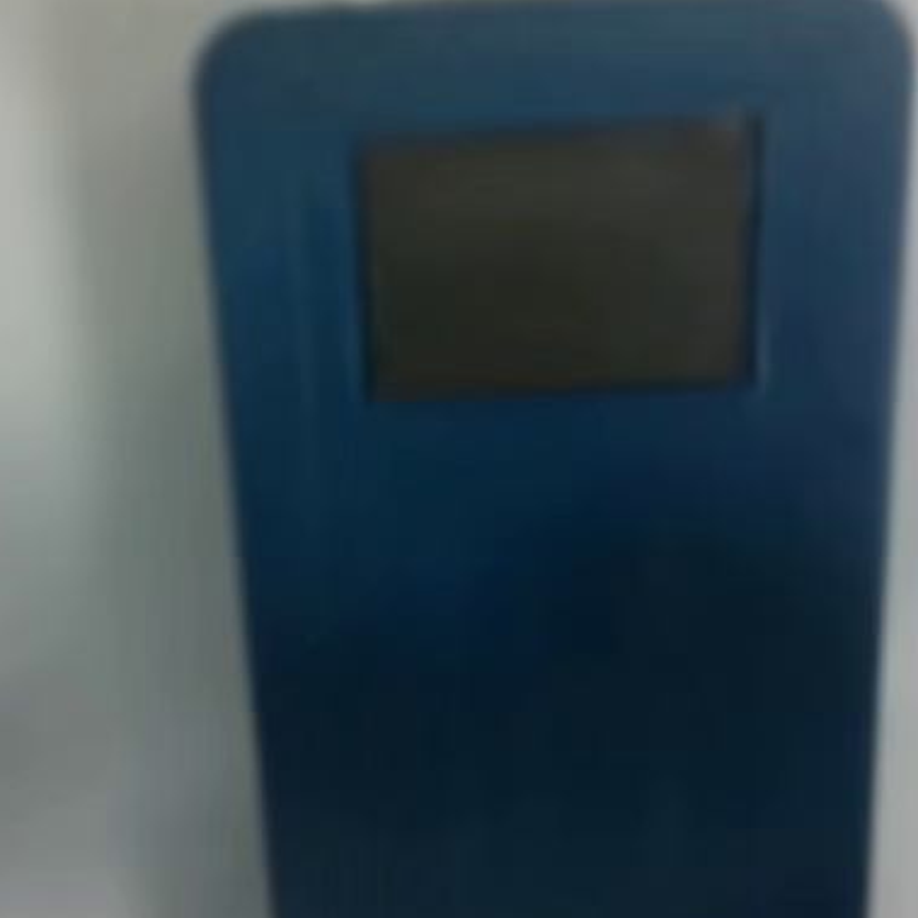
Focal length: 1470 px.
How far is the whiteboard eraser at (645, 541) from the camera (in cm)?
12.2
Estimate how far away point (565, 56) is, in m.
0.114
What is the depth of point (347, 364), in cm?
12.0
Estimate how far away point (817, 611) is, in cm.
12.4
